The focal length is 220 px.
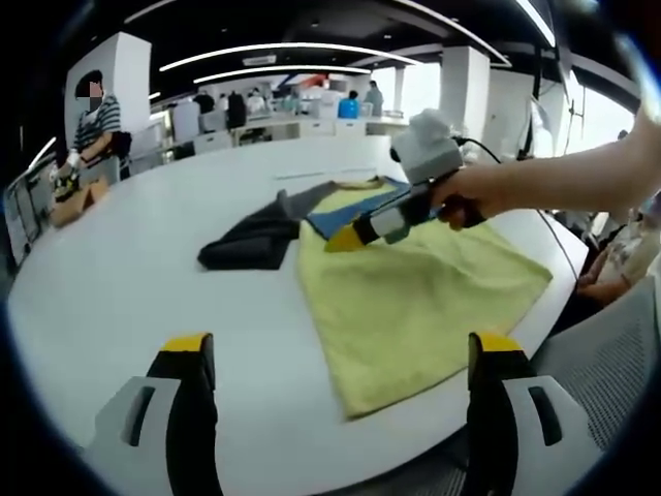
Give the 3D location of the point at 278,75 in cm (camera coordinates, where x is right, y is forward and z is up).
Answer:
(-170.1, 458.2, 466.8)

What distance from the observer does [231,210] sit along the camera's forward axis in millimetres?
391

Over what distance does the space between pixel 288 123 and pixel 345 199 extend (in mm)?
2179

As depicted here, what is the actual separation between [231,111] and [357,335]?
2.398 meters

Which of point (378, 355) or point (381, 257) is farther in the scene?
point (381, 257)

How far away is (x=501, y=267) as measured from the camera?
0.266 m

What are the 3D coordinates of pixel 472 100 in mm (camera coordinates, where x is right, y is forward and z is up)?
(2420, 2797, 2612)

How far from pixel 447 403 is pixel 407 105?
6128 mm

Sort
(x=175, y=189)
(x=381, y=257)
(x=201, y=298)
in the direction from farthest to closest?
(x=175, y=189) → (x=381, y=257) → (x=201, y=298)

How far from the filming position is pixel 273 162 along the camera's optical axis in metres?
0.647

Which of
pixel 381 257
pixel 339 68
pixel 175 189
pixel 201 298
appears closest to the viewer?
pixel 201 298

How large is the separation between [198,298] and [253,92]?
255.50 inches

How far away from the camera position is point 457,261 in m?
0.277

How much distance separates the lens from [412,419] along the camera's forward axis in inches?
4.84

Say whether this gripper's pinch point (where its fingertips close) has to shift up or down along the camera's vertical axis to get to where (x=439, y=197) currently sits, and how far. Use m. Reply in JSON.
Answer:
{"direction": "up", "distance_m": 0.100}

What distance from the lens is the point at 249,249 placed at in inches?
10.52

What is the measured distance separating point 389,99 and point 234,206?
617.5 cm

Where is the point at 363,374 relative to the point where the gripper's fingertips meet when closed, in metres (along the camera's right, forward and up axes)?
(0.022, 0.035, -0.058)

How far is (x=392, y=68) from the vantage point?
4.452 m

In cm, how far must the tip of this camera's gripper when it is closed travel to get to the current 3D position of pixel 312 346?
7.5

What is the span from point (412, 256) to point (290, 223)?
0.184 meters

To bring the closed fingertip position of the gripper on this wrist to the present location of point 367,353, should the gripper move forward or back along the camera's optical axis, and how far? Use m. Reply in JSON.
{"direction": "forward", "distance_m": 0.051}

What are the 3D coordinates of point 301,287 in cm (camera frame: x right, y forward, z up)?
(-4.4, 24.3, -4.9)

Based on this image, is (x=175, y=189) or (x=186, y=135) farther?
(x=186, y=135)

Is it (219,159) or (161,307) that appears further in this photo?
(219,159)

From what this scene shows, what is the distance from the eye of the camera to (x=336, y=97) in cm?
212.0

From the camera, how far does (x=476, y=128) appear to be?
3140mm
